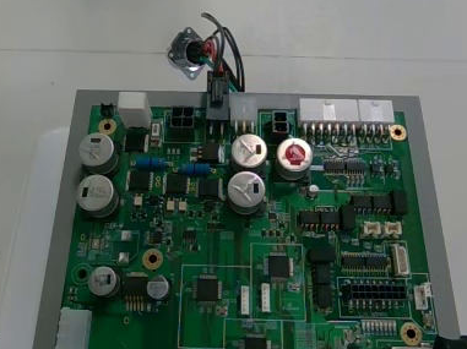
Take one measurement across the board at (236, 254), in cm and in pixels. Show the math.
Real size ≈ 17.3 cm
Edges: (69, 250), (425, 260)
Size in the image = √((425 - 69)² + (260 - 250)²) = 356 px
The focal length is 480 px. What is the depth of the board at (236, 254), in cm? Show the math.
Depth = focal length × real size / size in the image = 480 × 17.3 / 356 = 23.3 cm
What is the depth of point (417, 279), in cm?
22.7
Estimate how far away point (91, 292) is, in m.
0.226
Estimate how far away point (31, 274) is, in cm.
35.8
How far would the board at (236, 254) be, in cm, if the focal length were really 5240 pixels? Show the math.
Depth = focal length × real size / size in the image = 5240 × 17.3 / 356 = 254.6 cm
